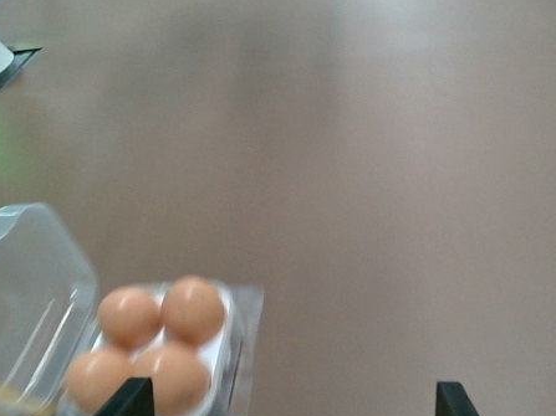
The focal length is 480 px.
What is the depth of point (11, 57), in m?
0.771
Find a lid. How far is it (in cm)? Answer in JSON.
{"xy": [4, 289], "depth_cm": 28.3}
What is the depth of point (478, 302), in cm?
33.7
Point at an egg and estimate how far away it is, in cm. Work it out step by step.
Pixel: (193, 308)
Opposite edges: (164, 299), (223, 323)
Size in pixels = sqrt((223 - 164)^2 + (323 - 299)^2) = 64 px
True size ≈ 4.0 cm
Depth = focal length * true size / size in pixels = 480 * 4.0 / 64 = 30.0 cm
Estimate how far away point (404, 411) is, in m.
0.292
